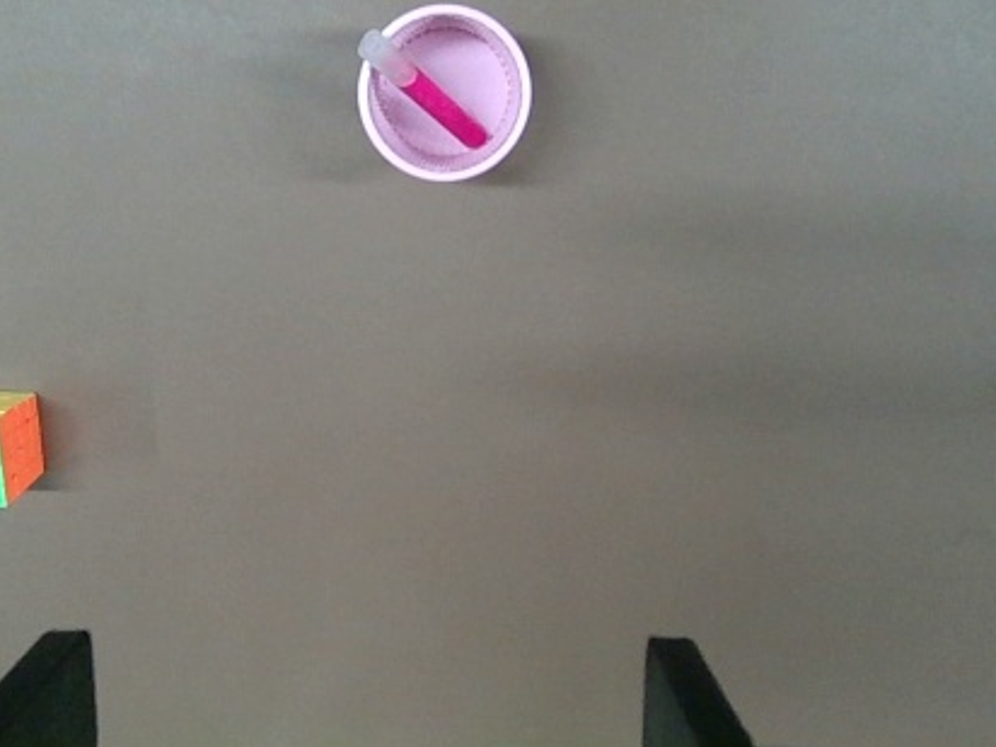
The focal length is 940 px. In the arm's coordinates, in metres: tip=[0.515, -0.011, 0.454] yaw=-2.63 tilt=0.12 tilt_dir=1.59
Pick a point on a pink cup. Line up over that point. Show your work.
Pink cup: pixel (513, 112)
Where the gripper would land: (450, 301)
Offset right in the image ≈ 0.039 m
Offset up in the image ≈ 0.116 m
Image right, in the arm's axes = (cos(yaw), sin(yaw)) = (cos(-2.63), sin(-2.63)) = (-0.872, -0.490)
Image up, in the arm's axes = (-sin(yaw), cos(yaw)) = (0.490, -0.872)
Move = offset right * image right + offset up * image up = 0.039 * (-0.872, -0.490) + 0.116 * (0.490, -0.872) = (0.023, -0.120) m
Goal = tip + move = (0.515, -0.011) + (0.023, -0.120) = (0.538, -0.131) m
Length of the move = sqrt(0.023^2 + (-0.120)^2) = 0.122 m
Lined up to begin with (within 0.02 m)? 0.122 >= 0.02, so no
